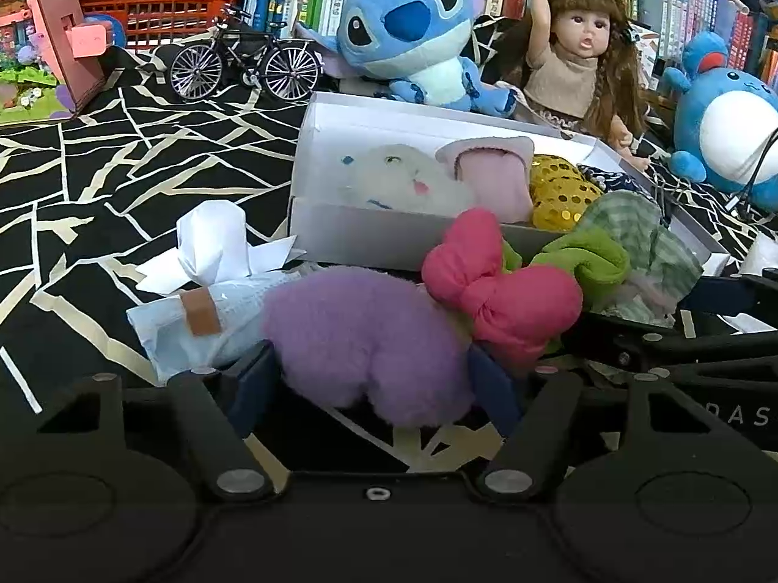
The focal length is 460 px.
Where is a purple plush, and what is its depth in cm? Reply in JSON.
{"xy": [351, 334], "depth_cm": 14.1}
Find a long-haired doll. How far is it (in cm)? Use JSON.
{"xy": [571, 56], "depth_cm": 48.8}
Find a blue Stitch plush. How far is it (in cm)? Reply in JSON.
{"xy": [405, 23], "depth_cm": 42.3}
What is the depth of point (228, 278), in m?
0.20
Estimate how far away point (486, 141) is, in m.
0.30
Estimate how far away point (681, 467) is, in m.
0.05
